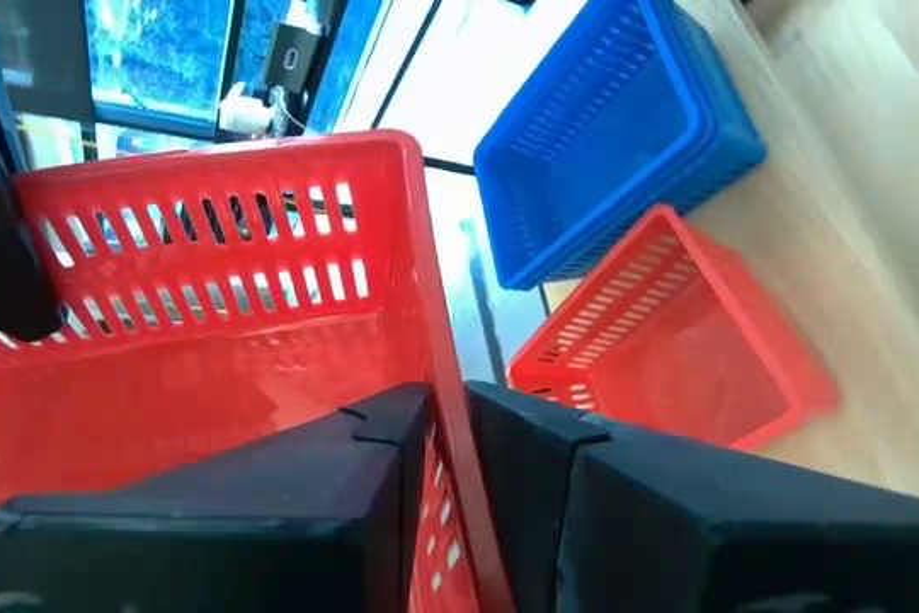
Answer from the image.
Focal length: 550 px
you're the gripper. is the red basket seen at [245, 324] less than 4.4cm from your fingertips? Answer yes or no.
no
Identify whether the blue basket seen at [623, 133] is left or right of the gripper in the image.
right
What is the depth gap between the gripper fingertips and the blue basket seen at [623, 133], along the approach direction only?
34.7cm
